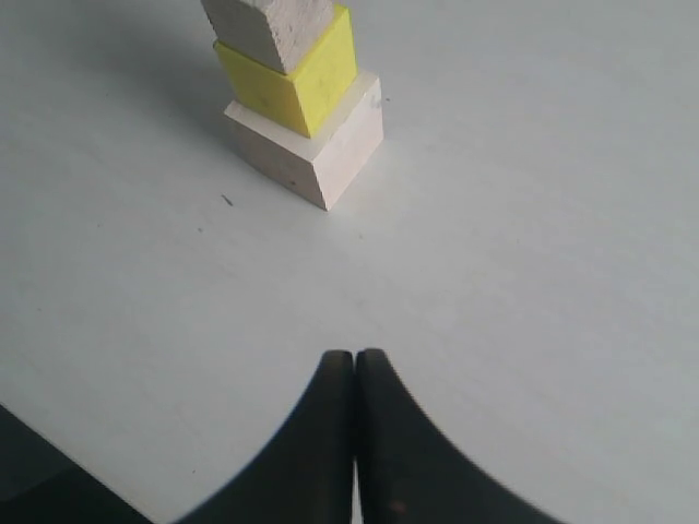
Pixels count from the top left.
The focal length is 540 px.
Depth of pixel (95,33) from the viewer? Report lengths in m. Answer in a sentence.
Pixel (95,33) lies at roughly 0.522 meters from the camera.
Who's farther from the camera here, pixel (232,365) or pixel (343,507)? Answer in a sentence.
Of pixel (232,365) and pixel (343,507), the more remote from the camera is pixel (232,365).
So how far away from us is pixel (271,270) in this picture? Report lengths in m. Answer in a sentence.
The range from the camera to pixel (271,270) is 0.413 meters.
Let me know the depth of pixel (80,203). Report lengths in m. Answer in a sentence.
From the lens, pixel (80,203) is about 0.453 meters away.
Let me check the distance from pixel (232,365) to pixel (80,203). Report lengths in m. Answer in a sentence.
Taking depth into account, pixel (232,365) and pixel (80,203) are 0.196 meters apart.
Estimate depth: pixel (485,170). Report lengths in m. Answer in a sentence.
The photo places pixel (485,170) at a depth of 0.426 meters.
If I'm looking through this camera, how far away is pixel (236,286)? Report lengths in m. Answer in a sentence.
In this image, the depth of pixel (236,286) is roughly 0.411 meters.
